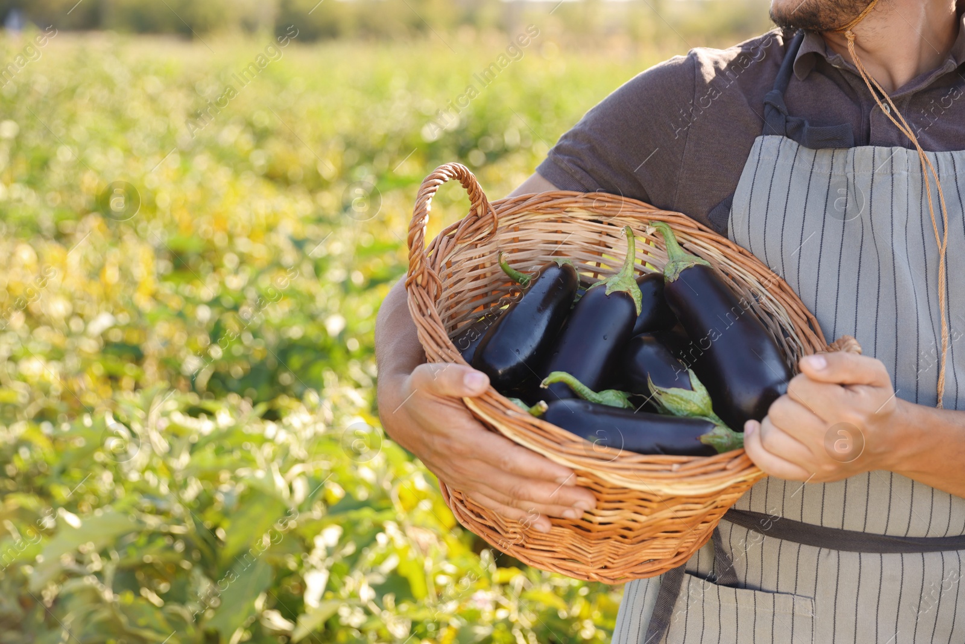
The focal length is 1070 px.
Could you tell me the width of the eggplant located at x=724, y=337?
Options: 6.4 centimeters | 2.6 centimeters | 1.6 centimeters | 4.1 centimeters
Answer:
6.4 centimeters
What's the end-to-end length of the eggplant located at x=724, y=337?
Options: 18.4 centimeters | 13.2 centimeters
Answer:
18.4 centimeters
